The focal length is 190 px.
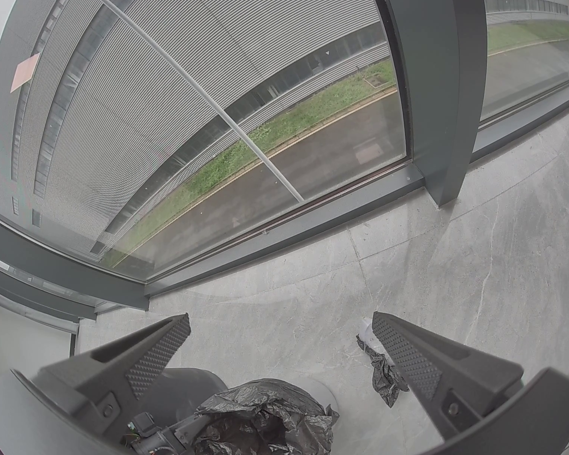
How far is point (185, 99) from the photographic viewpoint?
29.5cm

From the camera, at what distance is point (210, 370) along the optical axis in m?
0.603

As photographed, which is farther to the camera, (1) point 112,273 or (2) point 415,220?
(1) point 112,273

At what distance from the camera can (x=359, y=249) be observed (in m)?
0.522

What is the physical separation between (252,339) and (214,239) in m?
0.390

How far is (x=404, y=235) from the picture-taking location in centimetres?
47.3

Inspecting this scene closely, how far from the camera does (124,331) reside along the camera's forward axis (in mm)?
1020

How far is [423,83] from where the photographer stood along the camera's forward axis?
23.4cm

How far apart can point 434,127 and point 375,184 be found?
241 mm

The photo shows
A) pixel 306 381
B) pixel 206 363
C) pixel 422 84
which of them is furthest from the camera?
pixel 206 363

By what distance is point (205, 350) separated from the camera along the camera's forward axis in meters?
0.653

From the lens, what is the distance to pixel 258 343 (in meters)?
0.561

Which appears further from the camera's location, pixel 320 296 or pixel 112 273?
pixel 112 273

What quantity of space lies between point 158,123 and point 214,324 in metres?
0.693

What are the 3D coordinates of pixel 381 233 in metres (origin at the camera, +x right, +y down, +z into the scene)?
(0.267, 0.019, 0.505)

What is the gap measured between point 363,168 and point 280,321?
1.678 feet

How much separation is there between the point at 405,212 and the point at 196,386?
770 millimetres

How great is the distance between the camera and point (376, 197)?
1.643 ft

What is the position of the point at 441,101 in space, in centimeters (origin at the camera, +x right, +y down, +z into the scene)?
(25.4, -19.7, 22.4)

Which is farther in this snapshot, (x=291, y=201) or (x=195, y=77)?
(x=291, y=201)

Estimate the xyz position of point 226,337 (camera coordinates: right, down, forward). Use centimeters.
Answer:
(-20.7, 39.9, 63.1)

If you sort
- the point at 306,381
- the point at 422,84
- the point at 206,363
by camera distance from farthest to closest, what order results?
the point at 206,363, the point at 306,381, the point at 422,84

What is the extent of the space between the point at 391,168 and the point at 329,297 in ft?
1.315
